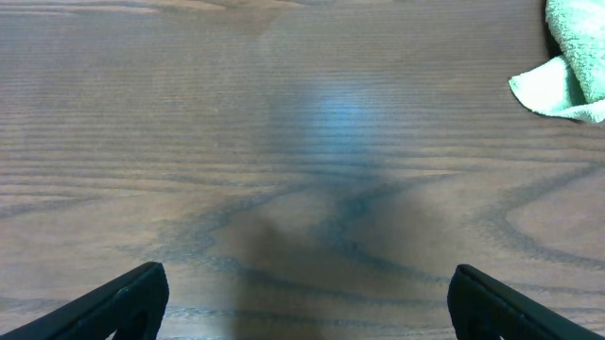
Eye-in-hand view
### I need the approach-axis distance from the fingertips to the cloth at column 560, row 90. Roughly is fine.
The cloth at column 560, row 90: 0.18m.

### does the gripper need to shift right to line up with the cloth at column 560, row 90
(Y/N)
Y

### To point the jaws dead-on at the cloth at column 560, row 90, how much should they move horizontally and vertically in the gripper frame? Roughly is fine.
Go 0.21m right and 0.02m up.

